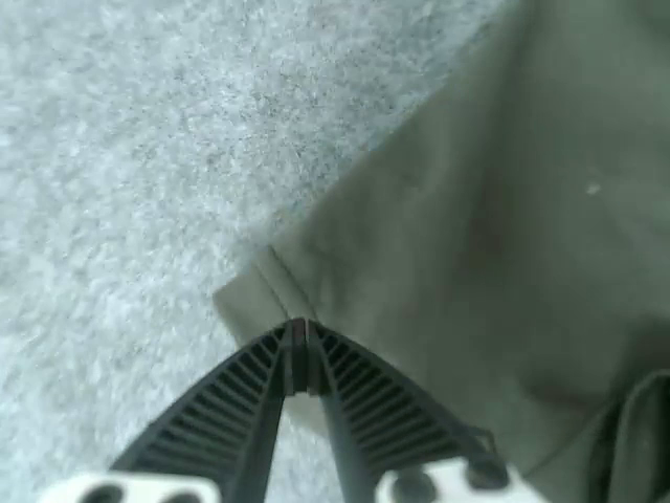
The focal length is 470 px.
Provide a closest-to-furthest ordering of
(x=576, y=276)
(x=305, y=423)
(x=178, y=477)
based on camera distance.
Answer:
(x=178, y=477)
(x=576, y=276)
(x=305, y=423)

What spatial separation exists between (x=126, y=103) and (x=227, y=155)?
0.05 meters

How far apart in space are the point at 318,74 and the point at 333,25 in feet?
0.06

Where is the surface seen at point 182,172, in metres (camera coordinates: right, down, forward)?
(-0.058, -0.031, 0.182)

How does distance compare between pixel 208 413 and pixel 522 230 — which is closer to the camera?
pixel 208 413

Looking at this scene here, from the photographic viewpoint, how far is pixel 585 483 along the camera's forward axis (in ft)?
0.52

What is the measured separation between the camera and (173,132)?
0.597 feet

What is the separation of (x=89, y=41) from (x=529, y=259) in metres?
0.18

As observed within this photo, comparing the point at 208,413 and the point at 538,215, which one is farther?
the point at 538,215

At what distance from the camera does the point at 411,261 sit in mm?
165

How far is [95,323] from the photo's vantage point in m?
0.19

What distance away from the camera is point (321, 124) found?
0.570 ft

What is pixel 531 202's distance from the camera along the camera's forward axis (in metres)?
0.16

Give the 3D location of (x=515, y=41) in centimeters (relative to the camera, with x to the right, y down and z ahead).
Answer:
(6.3, -7.2, 16.3)

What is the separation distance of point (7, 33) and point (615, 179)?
23.5cm

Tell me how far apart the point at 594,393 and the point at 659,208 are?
6.3cm

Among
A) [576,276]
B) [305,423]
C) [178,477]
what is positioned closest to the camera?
[178,477]

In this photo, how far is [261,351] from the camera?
0.384ft

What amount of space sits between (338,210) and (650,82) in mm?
112

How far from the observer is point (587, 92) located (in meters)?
0.15

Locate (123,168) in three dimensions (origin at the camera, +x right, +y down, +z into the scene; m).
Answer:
(-0.082, -0.033, 0.186)

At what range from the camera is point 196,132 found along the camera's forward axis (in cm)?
18.1
